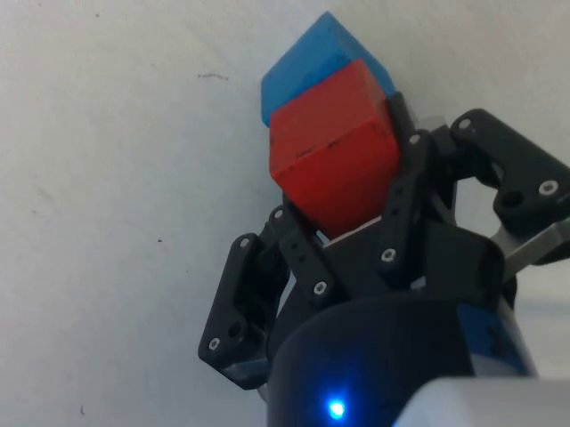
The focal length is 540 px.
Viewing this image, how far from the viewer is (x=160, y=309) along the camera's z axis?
0.41 m

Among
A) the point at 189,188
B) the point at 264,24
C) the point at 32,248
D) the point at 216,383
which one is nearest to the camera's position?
the point at 264,24

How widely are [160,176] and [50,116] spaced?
69 millimetres

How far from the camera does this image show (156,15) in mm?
274

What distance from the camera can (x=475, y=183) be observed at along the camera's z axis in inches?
13.91

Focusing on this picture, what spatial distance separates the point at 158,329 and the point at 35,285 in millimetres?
95

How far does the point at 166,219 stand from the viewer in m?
0.35

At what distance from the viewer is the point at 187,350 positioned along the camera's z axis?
0.44 m

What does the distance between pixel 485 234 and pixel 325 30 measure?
19.7 centimetres

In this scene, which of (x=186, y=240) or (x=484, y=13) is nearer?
(x=484, y=13)

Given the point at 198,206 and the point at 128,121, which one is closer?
the point at 128,121

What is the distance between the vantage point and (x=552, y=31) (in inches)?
11.51

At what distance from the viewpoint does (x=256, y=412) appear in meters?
0.51

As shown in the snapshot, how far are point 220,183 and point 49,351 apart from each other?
21.3 cm

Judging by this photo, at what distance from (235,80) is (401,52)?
91 millimetres

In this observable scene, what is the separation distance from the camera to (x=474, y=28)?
0.946 feet

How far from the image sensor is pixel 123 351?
0.44 m

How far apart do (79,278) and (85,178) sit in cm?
8.7

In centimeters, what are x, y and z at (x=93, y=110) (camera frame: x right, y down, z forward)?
(-10.8, -6.3, 30.3)

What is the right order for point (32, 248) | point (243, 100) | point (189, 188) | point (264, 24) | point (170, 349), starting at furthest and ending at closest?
point (170, 349) > point (32, 248) > point (189, 188) > point (243, 100) > point (264, 24)

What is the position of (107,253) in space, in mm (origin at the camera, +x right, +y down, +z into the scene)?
(-122, 21, 370)

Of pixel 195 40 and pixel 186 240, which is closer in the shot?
pixel 195 40

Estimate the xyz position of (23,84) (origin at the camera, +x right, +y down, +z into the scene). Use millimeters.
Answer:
(-141, -74, 292)
